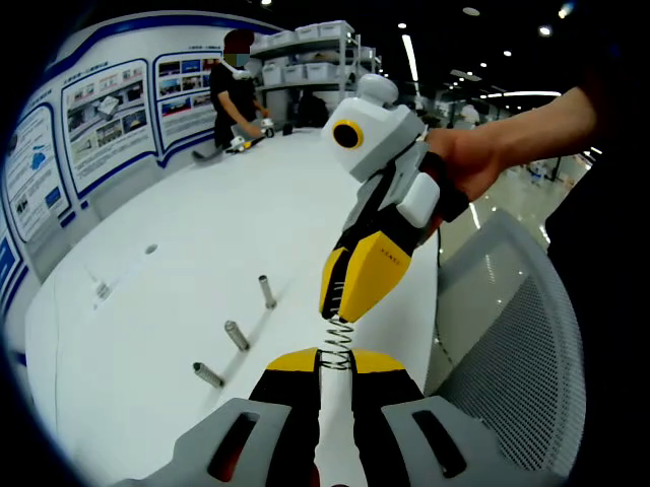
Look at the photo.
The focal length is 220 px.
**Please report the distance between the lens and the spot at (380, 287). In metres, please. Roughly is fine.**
Somewhere near 0.11 metres.

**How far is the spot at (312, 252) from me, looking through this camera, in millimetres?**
I'd say 388 millimetres.

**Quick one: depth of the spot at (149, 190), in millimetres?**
It's 704 millimetres away.

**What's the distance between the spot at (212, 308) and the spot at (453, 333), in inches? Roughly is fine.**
I'd say 14 inches.

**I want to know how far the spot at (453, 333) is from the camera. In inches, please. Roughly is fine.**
11 inches.

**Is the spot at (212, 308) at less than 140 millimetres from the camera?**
nope

